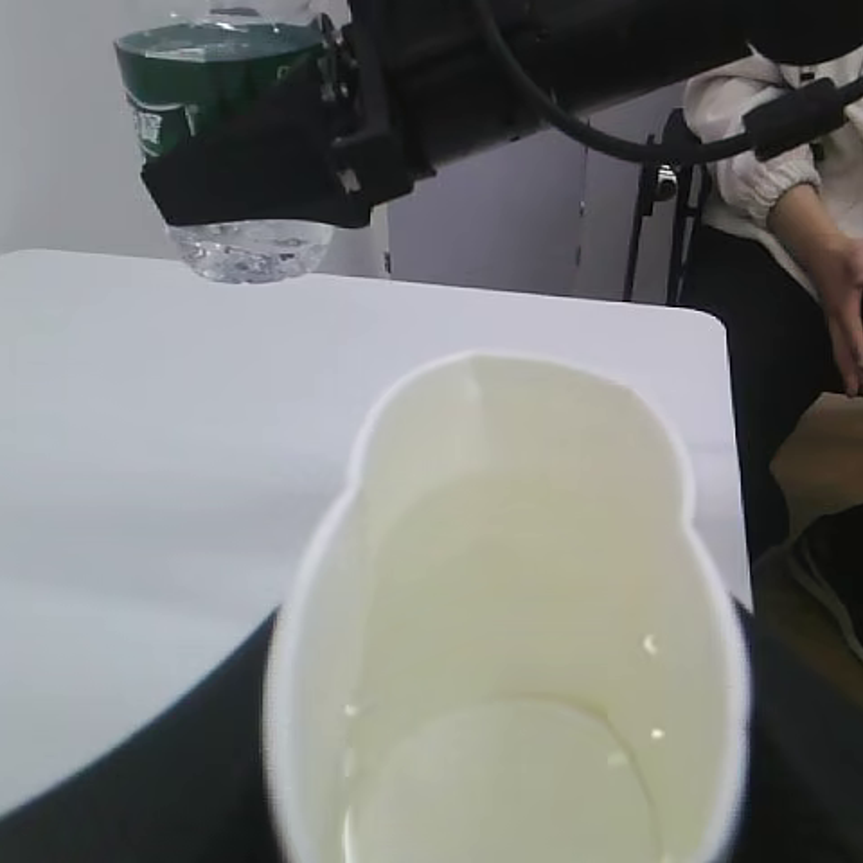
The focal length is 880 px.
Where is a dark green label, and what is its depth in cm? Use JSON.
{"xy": [191, 76], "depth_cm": 28.1}
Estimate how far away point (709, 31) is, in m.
0.271
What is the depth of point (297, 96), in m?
0.270
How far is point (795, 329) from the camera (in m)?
1.168
